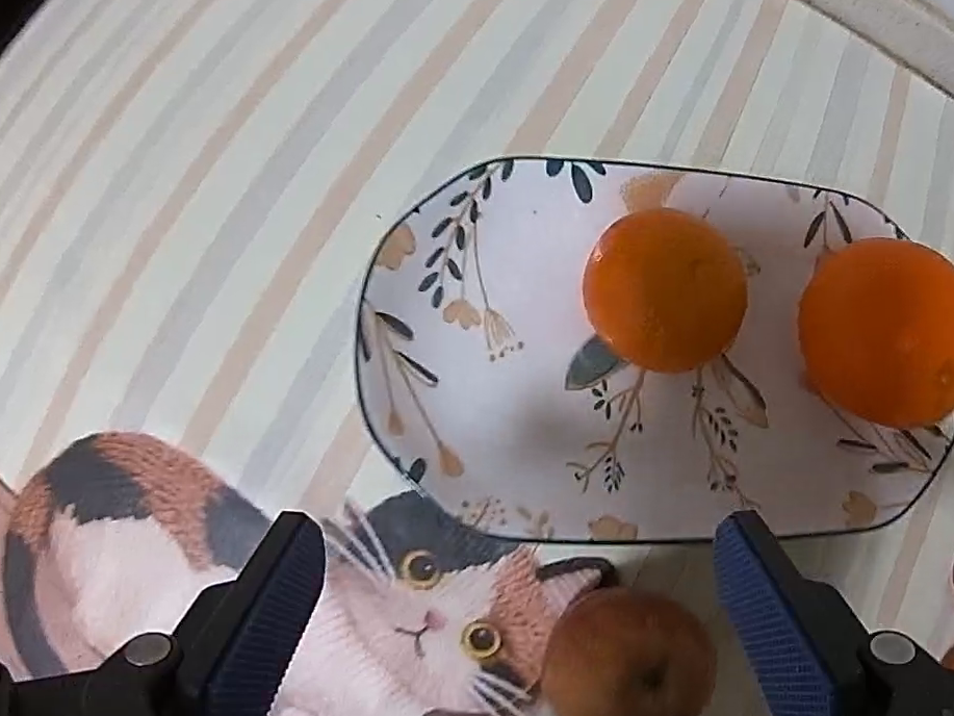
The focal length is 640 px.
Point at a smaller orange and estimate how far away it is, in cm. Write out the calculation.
Location: (664, 288)
Opposite edges: (596, 244), (735, 337)
Apparent span = sqrt((735 - 596)^2 + (337 - 244)^2) = 167 px
Real span: about 6.5 cm
Distance from the camera = focal length * real span / apparent span = 640 * 6.5 / 167 = 24.9 cm
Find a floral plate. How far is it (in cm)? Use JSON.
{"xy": [469, 390], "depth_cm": 26.4}
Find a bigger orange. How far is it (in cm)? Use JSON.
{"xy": [891, 330], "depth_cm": 21.1}
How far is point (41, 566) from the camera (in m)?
0.240
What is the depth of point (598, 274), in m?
0.241
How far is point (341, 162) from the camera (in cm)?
29.4
